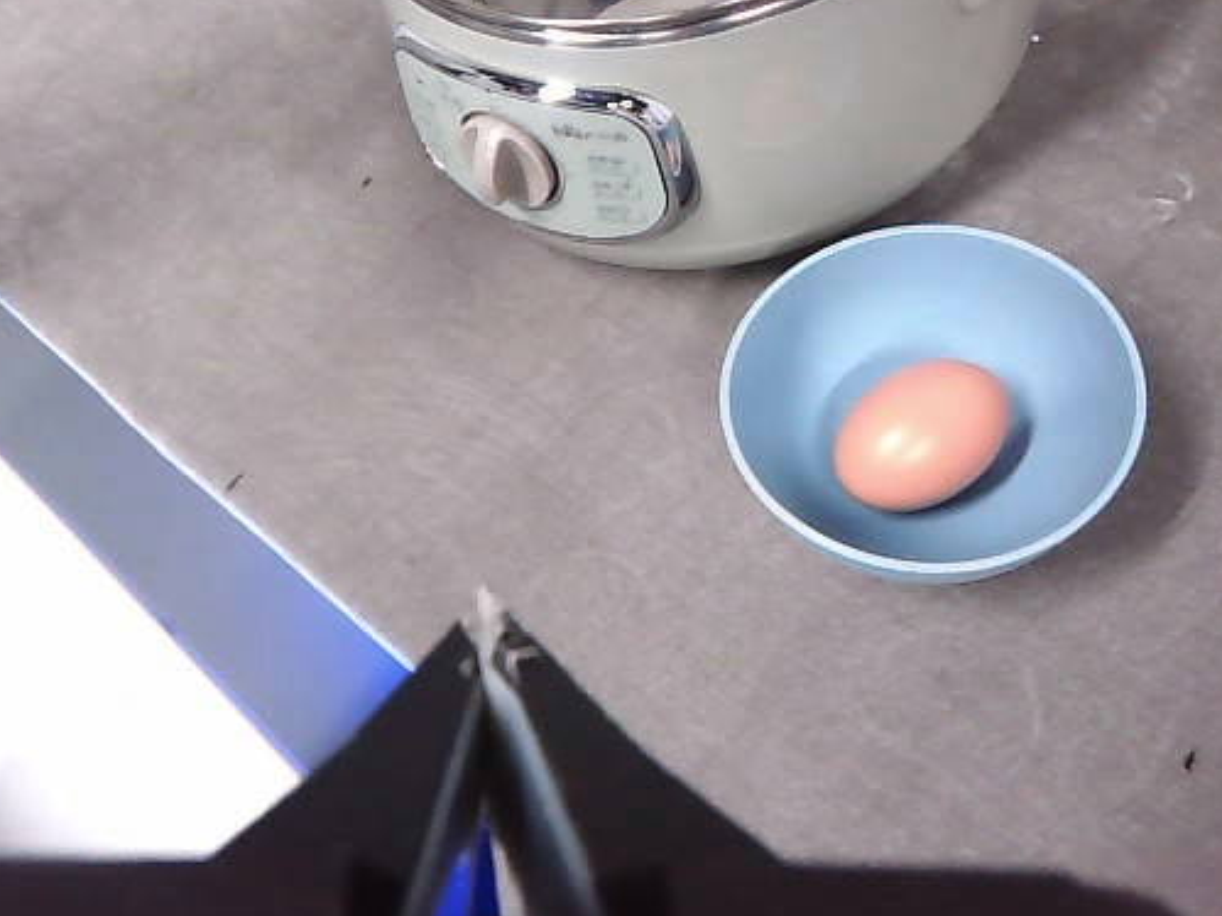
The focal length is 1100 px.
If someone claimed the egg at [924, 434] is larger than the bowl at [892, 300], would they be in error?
yes
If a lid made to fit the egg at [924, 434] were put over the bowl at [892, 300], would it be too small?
yes
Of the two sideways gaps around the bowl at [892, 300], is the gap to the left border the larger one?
yes
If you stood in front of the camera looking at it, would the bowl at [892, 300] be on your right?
no
